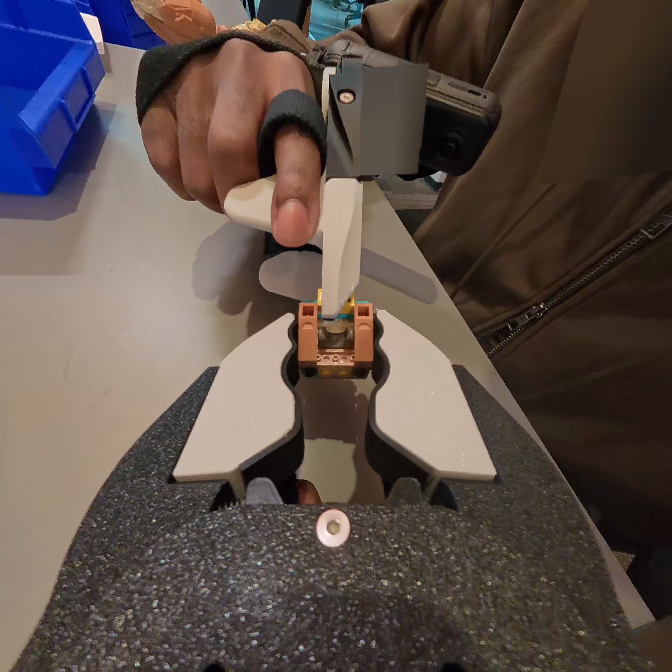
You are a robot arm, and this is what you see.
the grey table at (x=109, y=327) vs the brown zipped jacket at (x=563, y=254) farther: the brown zipped jacket
the brown zipped jacket at (x=563, y=254) / the small lego build at (x=335, y=342) distance: 0.199 m
the spot at (x=338, y=380) depth estimate: 0.197 m
